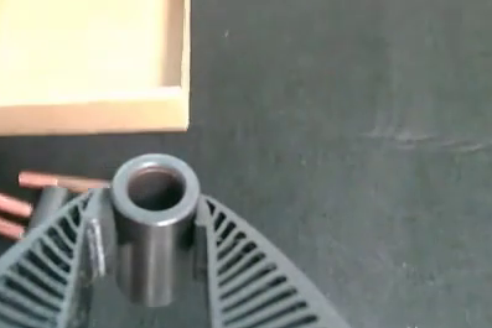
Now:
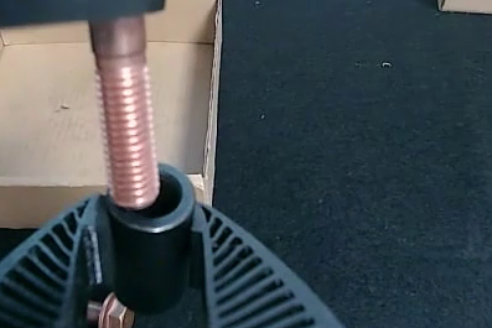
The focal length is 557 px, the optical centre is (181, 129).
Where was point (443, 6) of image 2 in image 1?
out of view
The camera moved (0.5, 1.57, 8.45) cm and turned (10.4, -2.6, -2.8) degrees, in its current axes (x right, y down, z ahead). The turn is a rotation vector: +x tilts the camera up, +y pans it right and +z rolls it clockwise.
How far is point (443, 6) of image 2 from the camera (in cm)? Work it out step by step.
Match in image 1: out of view, so can't triangulate
Estimated depth ≈ 37.7 cm
